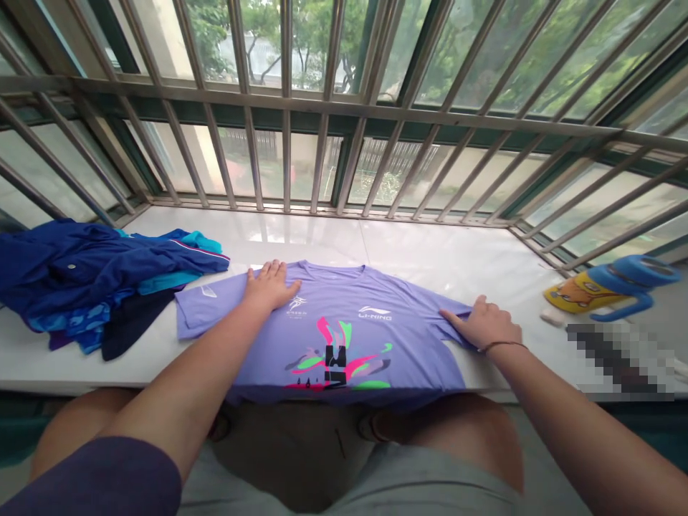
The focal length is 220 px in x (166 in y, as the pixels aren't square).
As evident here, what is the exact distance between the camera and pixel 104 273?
382mm

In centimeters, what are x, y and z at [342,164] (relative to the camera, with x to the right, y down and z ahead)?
(-0.8, -42.0, 74.0)

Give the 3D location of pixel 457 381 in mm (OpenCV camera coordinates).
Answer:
(212, 310, 466)

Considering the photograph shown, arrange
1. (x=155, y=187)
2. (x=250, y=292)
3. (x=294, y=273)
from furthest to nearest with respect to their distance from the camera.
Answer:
(x=155, y=187)
(x=294, y=273)
(x=250, y=292)

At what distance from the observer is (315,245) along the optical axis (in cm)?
106.3

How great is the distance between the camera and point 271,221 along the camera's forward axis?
0.867m

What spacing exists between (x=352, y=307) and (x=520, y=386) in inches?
12.41

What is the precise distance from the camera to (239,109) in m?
0.520

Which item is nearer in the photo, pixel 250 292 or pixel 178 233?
pixel 250 292

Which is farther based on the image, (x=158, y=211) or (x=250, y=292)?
(x=158, y=211)

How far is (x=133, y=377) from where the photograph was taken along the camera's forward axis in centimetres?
36.6

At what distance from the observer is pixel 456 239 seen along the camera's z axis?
3.299 ft

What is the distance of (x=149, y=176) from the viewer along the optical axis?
2.282ft

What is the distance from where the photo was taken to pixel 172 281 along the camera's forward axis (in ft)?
1.611

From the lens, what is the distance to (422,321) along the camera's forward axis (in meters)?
0.550

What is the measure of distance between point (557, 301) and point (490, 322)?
11.90 inches

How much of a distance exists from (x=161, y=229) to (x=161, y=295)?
0.537 meters

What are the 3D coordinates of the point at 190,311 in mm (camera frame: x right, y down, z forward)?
(-341, 158, 463)

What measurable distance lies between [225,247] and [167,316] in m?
0.632

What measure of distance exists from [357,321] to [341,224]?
1.882ft

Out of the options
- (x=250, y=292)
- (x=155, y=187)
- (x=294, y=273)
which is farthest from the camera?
(x=155, y=187)

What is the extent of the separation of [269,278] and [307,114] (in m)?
0.596
